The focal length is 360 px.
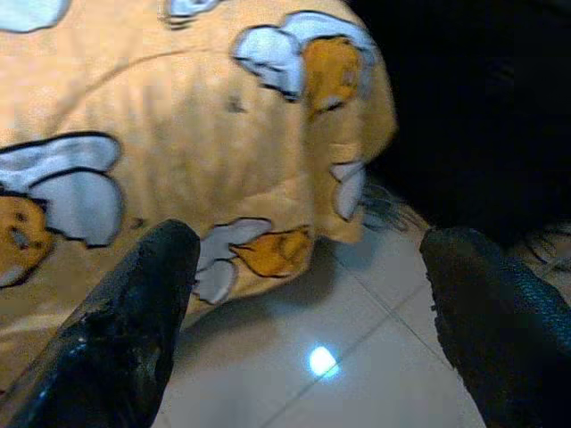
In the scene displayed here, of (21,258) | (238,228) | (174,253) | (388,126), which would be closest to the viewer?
(174,253)

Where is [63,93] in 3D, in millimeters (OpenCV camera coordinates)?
(-226, -122, 367)

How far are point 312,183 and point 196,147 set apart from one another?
0.768ft

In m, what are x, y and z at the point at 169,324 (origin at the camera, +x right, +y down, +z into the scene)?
(-0.023, 0.023, 0.073)

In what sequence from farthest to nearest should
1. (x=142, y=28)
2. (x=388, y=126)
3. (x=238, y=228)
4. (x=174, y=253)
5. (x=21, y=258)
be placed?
(x=388, y=126), (x=238, y=228), (x=142, y=28), (x=21, y=258), (x=174, y=253)

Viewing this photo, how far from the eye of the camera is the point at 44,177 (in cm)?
35.5

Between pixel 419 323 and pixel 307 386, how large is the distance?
30.6 centimetres

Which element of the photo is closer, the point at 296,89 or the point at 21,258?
the point at 21,258

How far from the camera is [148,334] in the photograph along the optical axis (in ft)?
0.21

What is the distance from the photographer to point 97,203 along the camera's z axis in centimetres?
38.9

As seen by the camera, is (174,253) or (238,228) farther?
(238,228)

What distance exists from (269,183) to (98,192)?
22.7 cm

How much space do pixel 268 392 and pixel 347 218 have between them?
1.311 feet

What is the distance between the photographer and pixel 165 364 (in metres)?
0.07

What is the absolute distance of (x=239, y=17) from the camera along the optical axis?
1.613 feet

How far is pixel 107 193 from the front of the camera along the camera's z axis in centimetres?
38.9

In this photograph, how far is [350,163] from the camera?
2.072 feet

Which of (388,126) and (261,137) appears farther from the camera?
(388,126)

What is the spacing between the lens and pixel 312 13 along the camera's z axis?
0.53 m

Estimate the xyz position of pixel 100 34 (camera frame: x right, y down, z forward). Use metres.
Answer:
(-0.219, -0.213, 0.427)

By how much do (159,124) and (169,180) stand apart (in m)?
0.07

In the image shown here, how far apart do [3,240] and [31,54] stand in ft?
0.66

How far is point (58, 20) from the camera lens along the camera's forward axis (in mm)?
435
